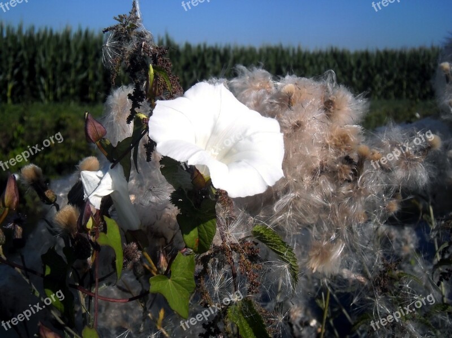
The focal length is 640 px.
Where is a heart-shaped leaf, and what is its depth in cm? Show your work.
Location: (177, 284)
Edge pixels: (172, 308), (182, 254)
Size in the image = √((182 − 172)² + (308 − 254)²) = 55 px
Physical size ≈ 2.2 cm
Distance = focal length × physical size / size in the image = 640 × 2.2 / 55 = 25.6 cm
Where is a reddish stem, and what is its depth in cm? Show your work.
Location: (96, 280)
Edge pixels: (95, 328), (96, 226)
Size in the image = √((96 − 95)² + (328 − 226)²) = 102 px
Physical size ≈ 4.2 cm
Distance = focal length × physical size / size in the image = 640 × 4.2 / 102 = 26.4 cm
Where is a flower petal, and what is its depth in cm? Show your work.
Location: (220, 139)
Edge pixels: (157, 105), (282, 172)
Size in the image = √((282 − 157)² + (172 − 105)²) = 142 px
Physical size ≈ 5.8 cm
Distance = focal length × physical size / size in the image = 640 × 5.8 / 142 = 26.1 cm
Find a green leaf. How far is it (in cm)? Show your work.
Location: (57, 283)
Edge pixels: (48, 249), (70, 325)
Size in the image = √((70 − 48)² + (325 − 249)²) = 79 px
Physical size ≈ 3.5 cm
Distance = focal length × physical size / size in the image = 640 × 3.5 / 79 = 28.4 cm
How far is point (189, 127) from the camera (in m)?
0.260
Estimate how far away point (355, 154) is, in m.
0.342
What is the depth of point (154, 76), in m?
0.270
